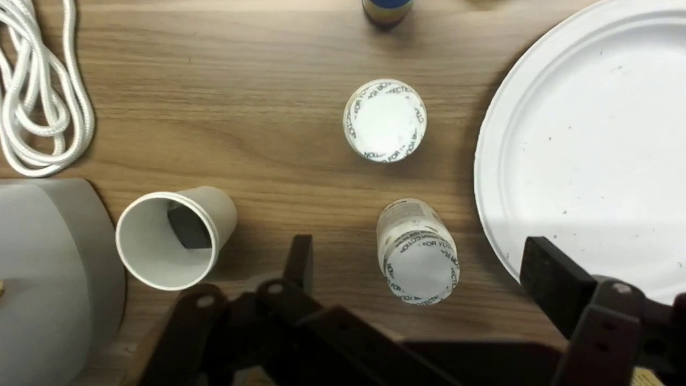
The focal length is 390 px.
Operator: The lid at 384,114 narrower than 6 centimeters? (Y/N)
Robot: Y.
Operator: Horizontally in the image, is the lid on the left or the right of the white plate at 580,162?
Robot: Left.
